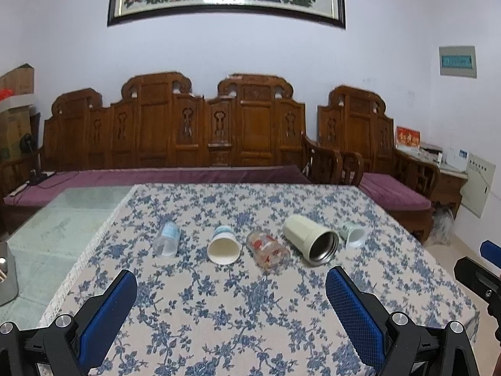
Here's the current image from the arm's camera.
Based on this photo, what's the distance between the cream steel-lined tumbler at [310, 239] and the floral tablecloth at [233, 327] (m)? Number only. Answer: 0.248
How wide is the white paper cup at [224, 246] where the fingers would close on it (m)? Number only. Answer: 0.073
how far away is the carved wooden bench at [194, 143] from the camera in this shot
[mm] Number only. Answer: 1547
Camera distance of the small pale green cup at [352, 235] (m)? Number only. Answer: 0.560
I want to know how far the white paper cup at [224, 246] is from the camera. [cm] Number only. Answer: 50.8
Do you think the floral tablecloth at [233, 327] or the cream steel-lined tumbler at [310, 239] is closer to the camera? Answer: floral tablecloth
